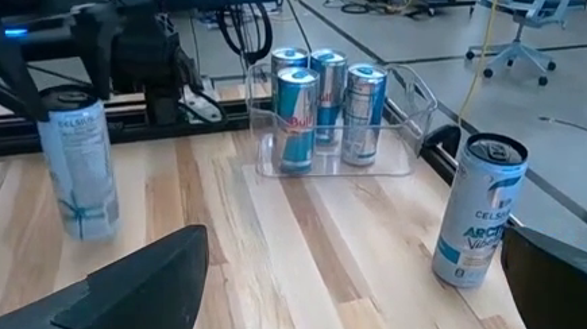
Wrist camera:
A rope from the camera is just long enough to reach the silver can at (366, 76). Would it reach the soda can at (491, 167) too? yes
Would moving the silver can at (366, 76) rightward in the camera view bring it horizontally closer to the soda can at (491, 167)? yes
If the silver can at (366, 76) were moved slightly leftward in the frame, would it get farther from the soda can at (491, 167) in the image? yes
Sorting by position in the frame with the highest in the image listed first, which of the silver can at (366, 76) or the soda can at (491, 167) comes first? the silver can
